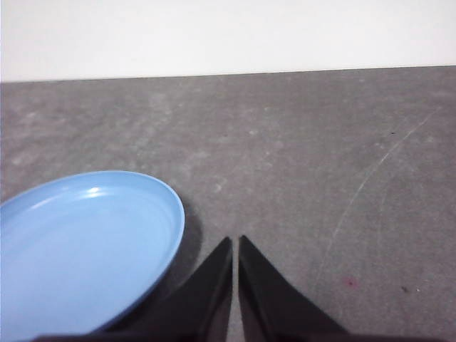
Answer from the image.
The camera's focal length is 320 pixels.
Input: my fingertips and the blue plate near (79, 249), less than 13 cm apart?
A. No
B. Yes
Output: A.
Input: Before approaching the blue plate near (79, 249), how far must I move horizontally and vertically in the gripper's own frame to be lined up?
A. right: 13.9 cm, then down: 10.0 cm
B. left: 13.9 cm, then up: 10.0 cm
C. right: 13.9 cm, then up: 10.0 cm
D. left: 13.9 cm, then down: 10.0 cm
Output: D.
